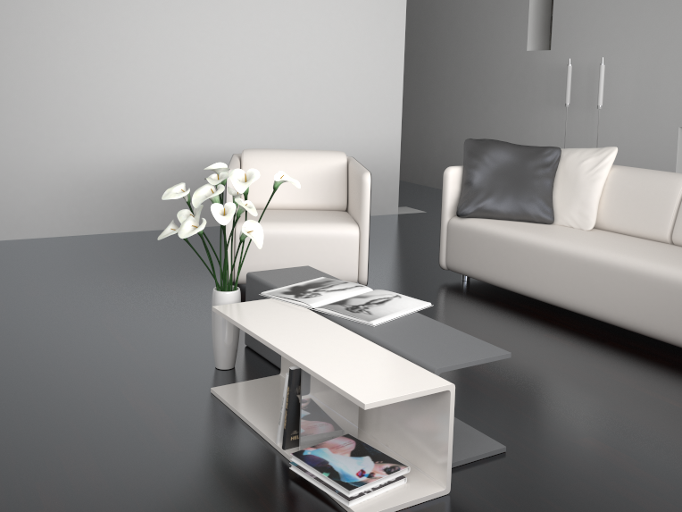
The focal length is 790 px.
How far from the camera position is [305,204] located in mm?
4630

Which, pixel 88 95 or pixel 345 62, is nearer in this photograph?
pixel 88 95

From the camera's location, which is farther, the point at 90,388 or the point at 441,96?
the point at 441,96

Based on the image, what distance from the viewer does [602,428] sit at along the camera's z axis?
2.71 m

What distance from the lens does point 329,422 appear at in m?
2.47

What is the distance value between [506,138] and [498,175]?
3.30m

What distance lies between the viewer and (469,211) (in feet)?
14.5

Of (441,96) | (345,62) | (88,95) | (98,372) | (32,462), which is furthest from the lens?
(441,96)

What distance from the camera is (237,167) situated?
4.26m

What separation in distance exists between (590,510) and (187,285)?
265 centimetres

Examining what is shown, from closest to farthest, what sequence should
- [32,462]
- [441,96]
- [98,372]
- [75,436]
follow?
[32,462], [75,436], [98,372], [441,96]

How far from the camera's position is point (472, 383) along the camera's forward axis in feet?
10.0

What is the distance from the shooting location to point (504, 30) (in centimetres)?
747

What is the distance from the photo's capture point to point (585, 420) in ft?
9.08

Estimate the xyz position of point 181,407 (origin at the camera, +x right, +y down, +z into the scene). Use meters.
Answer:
(-0.54, 0.51, 2.77)

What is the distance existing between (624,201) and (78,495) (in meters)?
3.12

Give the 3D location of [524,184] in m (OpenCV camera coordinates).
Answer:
(1.03, -0.40, 4.41)

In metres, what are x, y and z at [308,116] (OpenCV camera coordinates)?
(-0.26, -1.12, 6.23)

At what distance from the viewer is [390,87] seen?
258 inches

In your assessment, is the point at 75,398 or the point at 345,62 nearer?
the point at 75,398

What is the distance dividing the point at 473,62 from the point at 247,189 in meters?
5.59

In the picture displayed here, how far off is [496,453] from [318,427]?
0.56m

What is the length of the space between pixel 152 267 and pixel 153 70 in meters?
1.65
